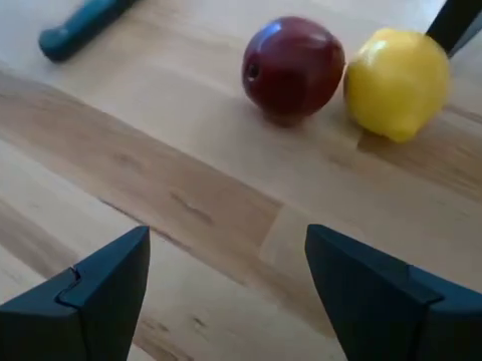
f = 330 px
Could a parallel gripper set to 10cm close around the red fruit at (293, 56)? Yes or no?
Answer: yes
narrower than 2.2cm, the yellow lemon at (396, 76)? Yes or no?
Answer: no
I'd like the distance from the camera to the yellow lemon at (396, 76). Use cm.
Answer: 14.2cm
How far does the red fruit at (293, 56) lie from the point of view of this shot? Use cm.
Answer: 14.5cm
